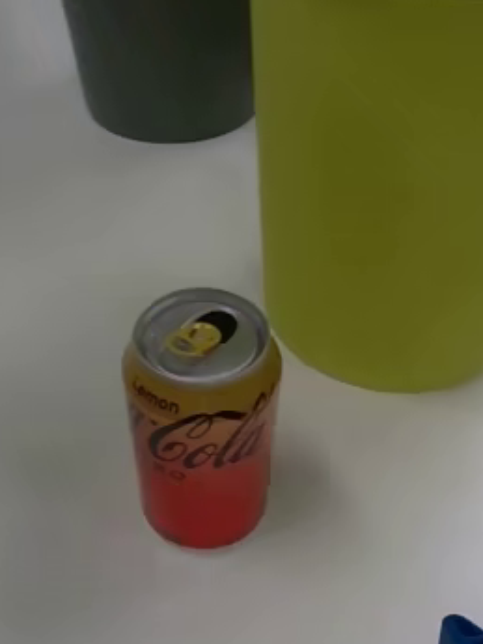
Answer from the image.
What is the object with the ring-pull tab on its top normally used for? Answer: Holding a drink
Next, the distance between the can at column 202, row 417 and the point at column 478, row 462. Use centimetres. Roughly is fine. Number only. Answer: 19
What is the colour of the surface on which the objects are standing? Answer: Greyish white
From where the camera sits, does the point at column 165, row 508 lie nearer than the can at column 202, row 417? (Y/N) Answer: N
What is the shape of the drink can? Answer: The drink can is cylindrical, with a slightly tapered top.
